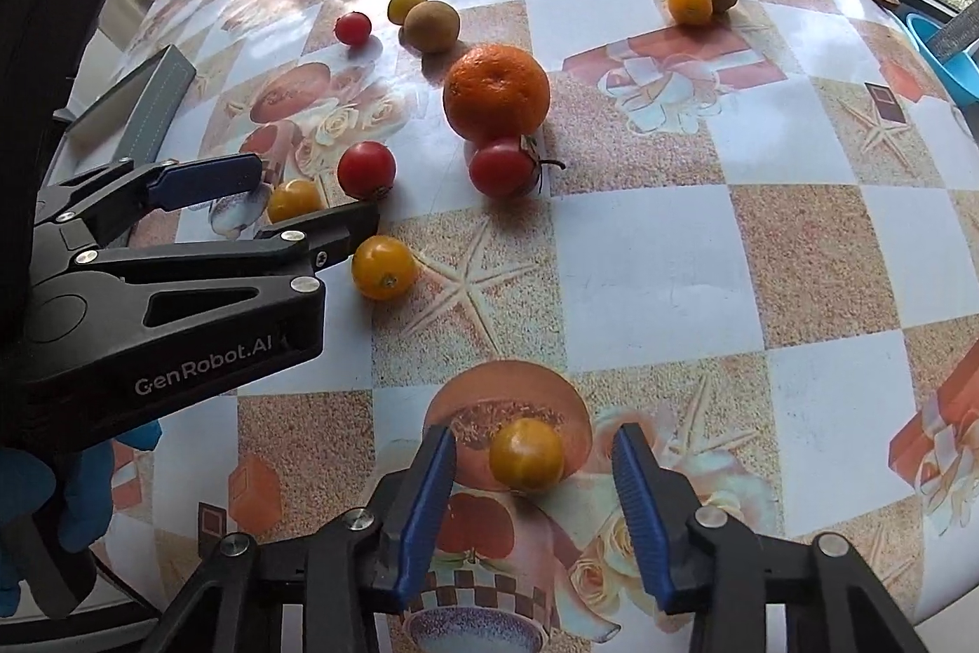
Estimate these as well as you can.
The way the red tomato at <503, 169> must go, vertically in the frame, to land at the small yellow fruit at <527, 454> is down.
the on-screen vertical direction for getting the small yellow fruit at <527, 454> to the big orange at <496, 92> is up
